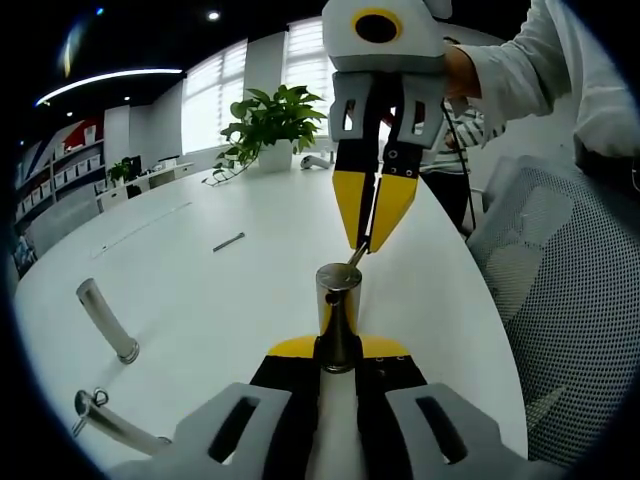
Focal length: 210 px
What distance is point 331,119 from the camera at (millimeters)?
126mm or so.
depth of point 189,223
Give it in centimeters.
31.4cm.
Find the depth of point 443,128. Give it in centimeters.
Point 443,128 sits about 10.5cm away.
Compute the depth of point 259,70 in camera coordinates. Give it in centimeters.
Point 259,70 sits about 205.7cm away.
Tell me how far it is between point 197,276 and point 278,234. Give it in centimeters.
~12.2cm
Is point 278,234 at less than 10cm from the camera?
Nope
